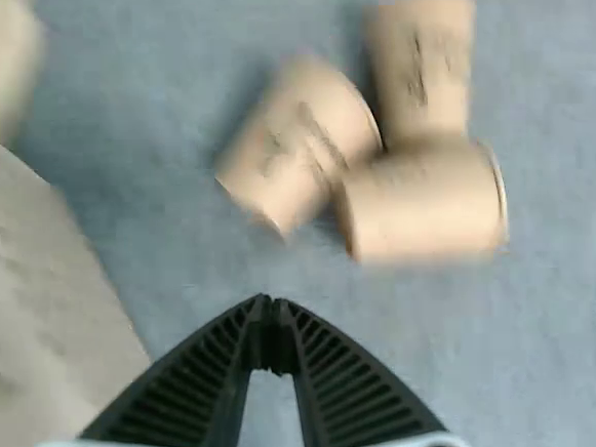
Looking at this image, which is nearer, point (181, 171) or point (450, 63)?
point (450, 63)

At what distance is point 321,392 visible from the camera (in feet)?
0.303

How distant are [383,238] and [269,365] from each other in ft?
0.532

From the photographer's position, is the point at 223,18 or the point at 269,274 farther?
the point at 223,18

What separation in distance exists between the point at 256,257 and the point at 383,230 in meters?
0.089

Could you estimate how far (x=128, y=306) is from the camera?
0.298m

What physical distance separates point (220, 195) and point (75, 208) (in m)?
0.093

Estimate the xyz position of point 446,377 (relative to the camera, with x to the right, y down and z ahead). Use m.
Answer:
(0.097, 0.101, 0.302)

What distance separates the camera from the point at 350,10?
1.176ft

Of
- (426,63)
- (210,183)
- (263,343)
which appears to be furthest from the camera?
(210,183)

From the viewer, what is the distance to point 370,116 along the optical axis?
282 millimetres

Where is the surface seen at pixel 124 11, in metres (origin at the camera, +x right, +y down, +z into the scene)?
(-0.127, -0.156, 0.343)

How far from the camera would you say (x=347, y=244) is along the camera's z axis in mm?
303

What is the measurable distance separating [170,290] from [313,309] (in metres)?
0.093

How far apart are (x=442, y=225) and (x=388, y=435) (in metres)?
0.205

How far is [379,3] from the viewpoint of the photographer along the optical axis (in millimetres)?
362

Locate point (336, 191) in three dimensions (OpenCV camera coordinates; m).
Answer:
(0.024, -0.020, 0.282)

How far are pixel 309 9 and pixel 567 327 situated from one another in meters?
0.298

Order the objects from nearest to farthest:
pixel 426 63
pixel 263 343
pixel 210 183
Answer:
pixel 263 343 < pixel 426 63 < pixel 210 183

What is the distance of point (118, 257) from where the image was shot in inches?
11.95

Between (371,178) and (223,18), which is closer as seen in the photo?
(371,178)

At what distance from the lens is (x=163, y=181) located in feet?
1.039

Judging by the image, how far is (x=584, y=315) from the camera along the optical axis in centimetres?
31.9
